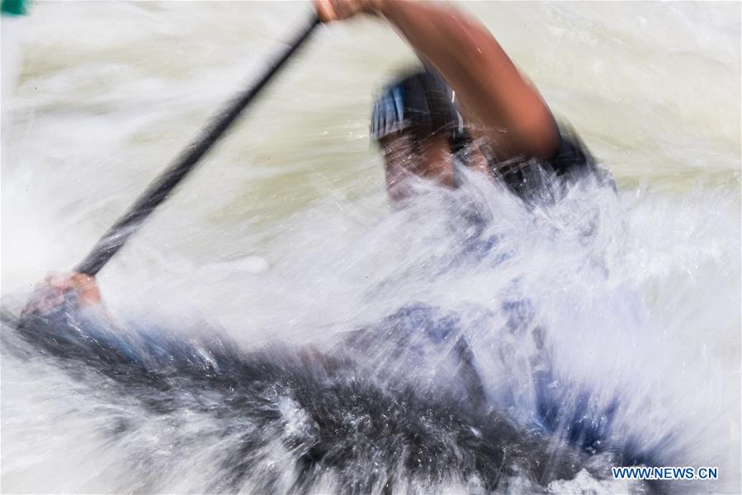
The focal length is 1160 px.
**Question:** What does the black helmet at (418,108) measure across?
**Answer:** 19.7 cm

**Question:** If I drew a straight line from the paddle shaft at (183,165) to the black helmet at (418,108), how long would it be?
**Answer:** 59.4 cm

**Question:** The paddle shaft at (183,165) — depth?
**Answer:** 284.6 cm

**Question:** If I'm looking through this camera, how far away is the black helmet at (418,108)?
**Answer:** 275.8 cm

